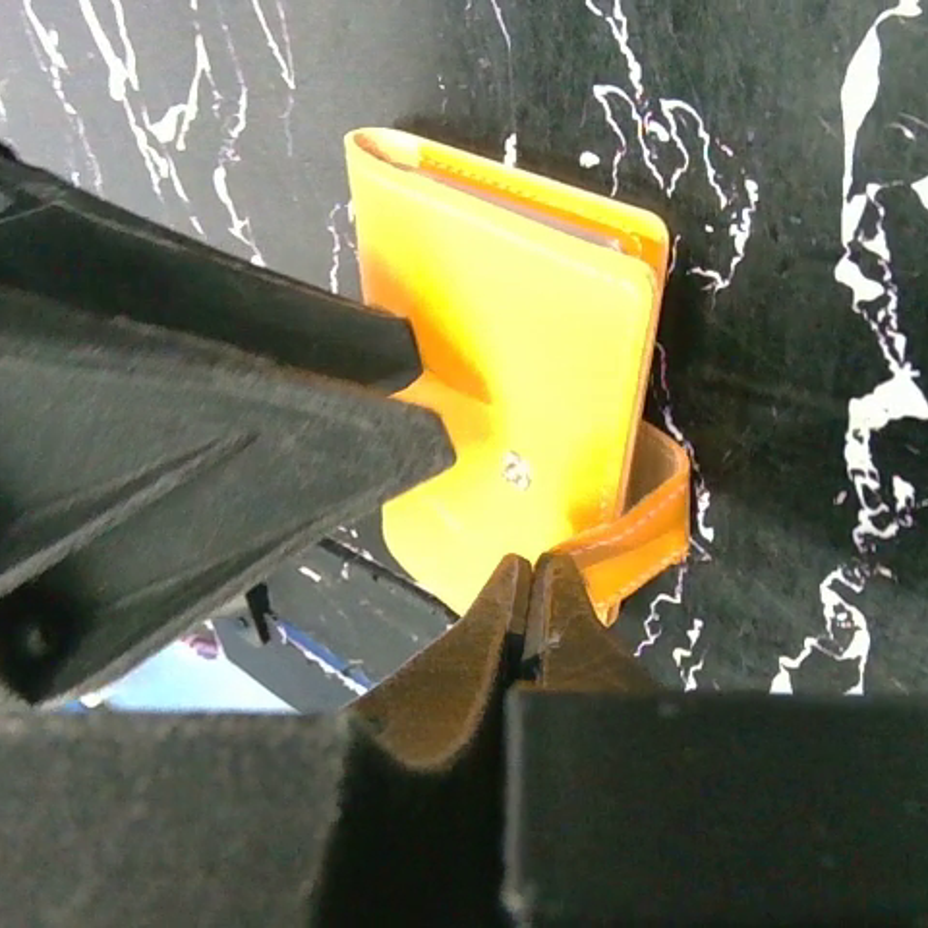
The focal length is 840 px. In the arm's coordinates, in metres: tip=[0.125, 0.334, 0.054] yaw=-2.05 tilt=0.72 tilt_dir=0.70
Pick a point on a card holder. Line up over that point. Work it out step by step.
Card holder: at (517, 261)
Where the gripper would land: (590, 524)
Error right in the image ~ -0.019 m
Error up in the image ~ 0.047 m
Image right, in the arm's axes = (cos(yaw), sin(yaw)) = (cos(-2.05), sin(-2.05)) = (-0.461, -0.887)
Image up, in the arm's axes = (-sin(yaw), cos(yaw)) = (0.887, -0.461)
Move = error right * image right + error up * image up = -0.019 * (-0.461, -0.887) + 0.047 * (0.887, -0.461) = (0.050, -0.005) m
New position = tip + move = (0.125, 0.334) + (0.050, -0.005) = (0.175, 0.329) m
Distance to move = sqrt(0.050**2 + (-0.005)**2) = 0.050 m
Already lined up (within 0.02 m)? 0.050 >= 0.02, so no
